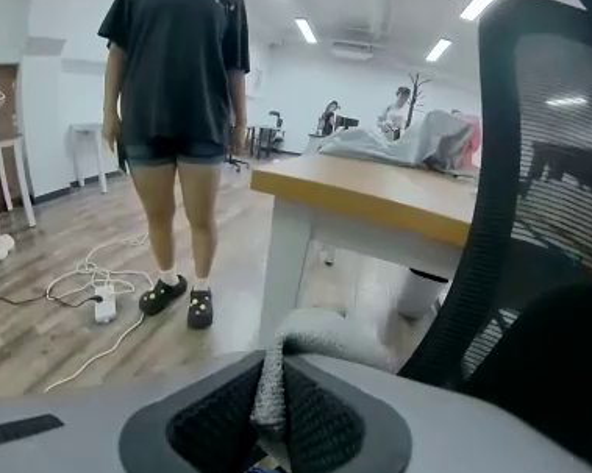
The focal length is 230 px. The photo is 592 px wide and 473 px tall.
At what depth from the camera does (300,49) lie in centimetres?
453.8

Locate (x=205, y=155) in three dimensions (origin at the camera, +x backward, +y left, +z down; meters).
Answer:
(-0.699, 0.288, -0.262)

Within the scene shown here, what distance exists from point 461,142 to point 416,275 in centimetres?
65.7

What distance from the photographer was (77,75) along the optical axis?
162.2 cm

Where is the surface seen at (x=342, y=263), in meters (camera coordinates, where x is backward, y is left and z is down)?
(-1.610, -0.324, 0.183)

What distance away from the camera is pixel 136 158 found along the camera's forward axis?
0.645 metres

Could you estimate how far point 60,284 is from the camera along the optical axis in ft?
2.901

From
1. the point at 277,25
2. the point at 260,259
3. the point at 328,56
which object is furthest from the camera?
the point at 328,56

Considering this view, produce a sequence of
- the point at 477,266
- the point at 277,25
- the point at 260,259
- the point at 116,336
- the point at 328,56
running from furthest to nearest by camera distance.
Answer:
the point at 328,56 → the point at 277,25 → the point at 260,259 → the point at 116,336 → the point at 477,266

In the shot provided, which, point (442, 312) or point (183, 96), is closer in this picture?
point (442, 312)

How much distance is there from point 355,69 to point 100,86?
15.584ft

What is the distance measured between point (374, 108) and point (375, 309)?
15.904ft

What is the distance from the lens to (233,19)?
583 millimetres

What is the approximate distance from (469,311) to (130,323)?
44.25 inches

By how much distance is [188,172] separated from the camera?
28.11 inches

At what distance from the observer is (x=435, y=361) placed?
0.184m

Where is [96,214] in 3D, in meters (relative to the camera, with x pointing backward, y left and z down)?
(-1.633, 1.726, -0.191)

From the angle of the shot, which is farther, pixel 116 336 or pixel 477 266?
pixel 116 336

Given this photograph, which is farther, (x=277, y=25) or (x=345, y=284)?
(x=277, y=25)

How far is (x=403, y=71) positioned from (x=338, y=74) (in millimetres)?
1411

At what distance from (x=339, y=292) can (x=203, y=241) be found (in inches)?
31.46

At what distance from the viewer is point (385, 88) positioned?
14.578 feet

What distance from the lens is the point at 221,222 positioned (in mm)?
1891
